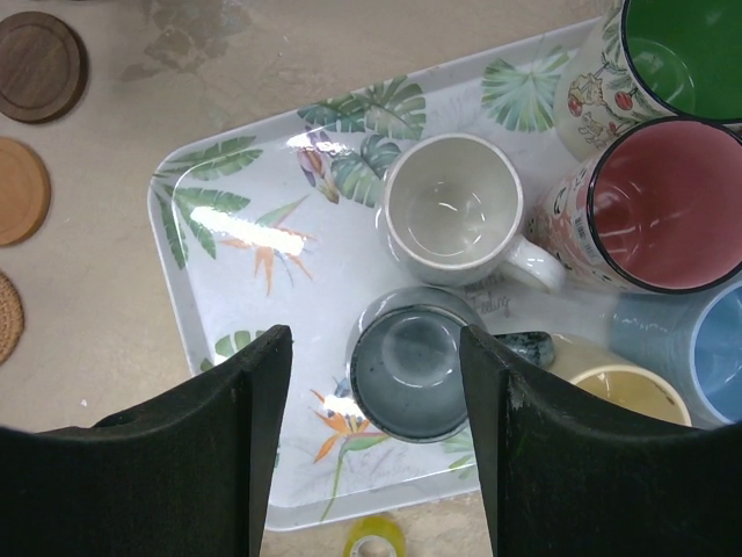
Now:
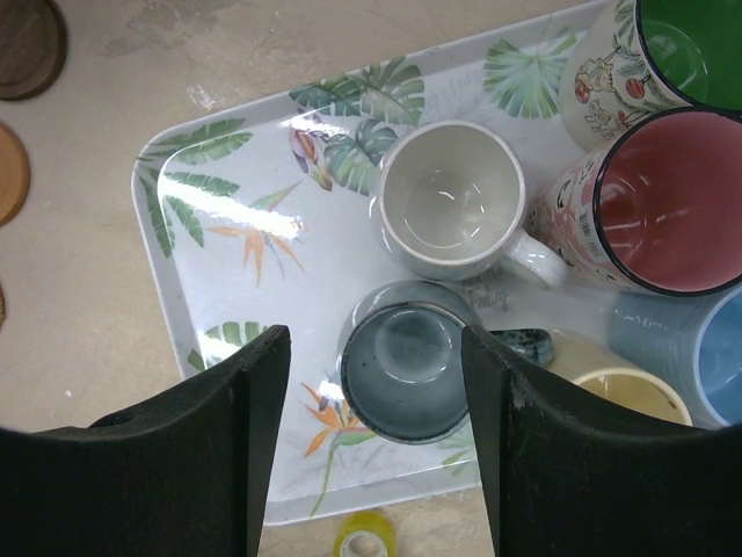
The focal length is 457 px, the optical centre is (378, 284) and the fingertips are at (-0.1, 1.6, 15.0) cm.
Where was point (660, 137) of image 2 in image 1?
[648, 145]
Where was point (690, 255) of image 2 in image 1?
[683, 256]
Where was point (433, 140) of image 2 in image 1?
[434, 152]
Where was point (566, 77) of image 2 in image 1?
[559, 92]
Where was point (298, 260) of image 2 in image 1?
[306, 270]
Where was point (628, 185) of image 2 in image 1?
[622, 192]
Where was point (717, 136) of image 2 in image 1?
[702, 143]
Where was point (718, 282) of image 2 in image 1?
[710, 279]
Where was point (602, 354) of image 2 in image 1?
[602, 354]
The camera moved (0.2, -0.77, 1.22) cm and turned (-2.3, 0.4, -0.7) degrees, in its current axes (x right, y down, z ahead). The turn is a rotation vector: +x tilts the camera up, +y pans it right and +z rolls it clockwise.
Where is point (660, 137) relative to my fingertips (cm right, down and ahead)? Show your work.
In image 1: (648, 145)
Lens distortion: small
With the camera's turn undone = (648, 145) rotated by (2.3, -0.4, 0.7) degrees = (649, 129)
Shift in x = 649 - 660 = -11 px
Pixels from centre = 649 - 378 = 271 px
Depth = (focal length * move right - pixels from centre * move ahead) / shift = (457 * 0.2 - 271 * 1.22) / (-11) = (91.4 - 330.62) / (-11) = -239.22 / (-11) = 21.7 cm
Right of the camera: about 13.5 cm
Down from the camera: about -7.1 cm
Offset = (right, down, depth) - fingertips = (13.5, -7.1, 21.7) - (-0.1, 1.6, 15.0) = (13.6, -8.7, 6.7) cm
Between the fingers? no
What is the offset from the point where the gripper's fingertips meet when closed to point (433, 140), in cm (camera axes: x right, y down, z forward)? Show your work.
In image 1: (434, 152)
Lens distortion: small
With the camera's turn undone = (434, 152) rotated by (2.3, -0.4, 0.7) degrees = (433, 133)
Shift in y = 133 - 140 = -7 px, too small to triangulate
Depth: about 25.4 cm
Right of the camera = (x - centre x) * depth / focal length = (433 - 378) * 25.4 / 457 = 3.1 cm
Down from the camera = (y - centre y) * depth / focal length = (140 - 284) * 25.4 / 457 = -8.0 cm
Offset = (right, down, depth) - fingertips = (3.1, -8.0, 25.4) - (-0.1, 1.6, 15.0) = (3.2, -9.6, 10.4) cm
Between the fingers? no
